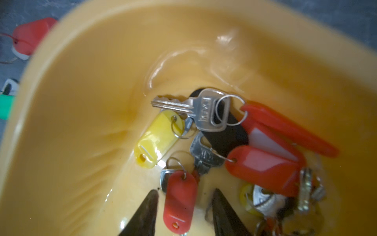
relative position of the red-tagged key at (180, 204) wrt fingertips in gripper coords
left: 0.3 centimetres, then down: 0.3 centimetres, then back: 0.6 centimetres
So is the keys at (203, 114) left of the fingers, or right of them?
right
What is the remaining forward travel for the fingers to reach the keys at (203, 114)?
1.4 centimetres
